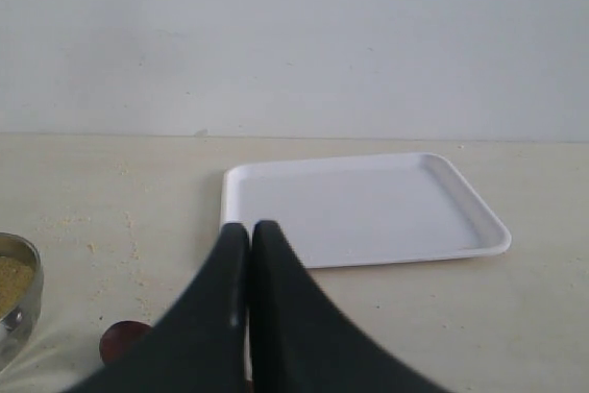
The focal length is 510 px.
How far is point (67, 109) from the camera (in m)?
0.76
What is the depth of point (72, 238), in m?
0.52
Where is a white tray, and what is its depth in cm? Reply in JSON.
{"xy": [374, 210], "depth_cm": 53.3}
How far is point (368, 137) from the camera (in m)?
0.69
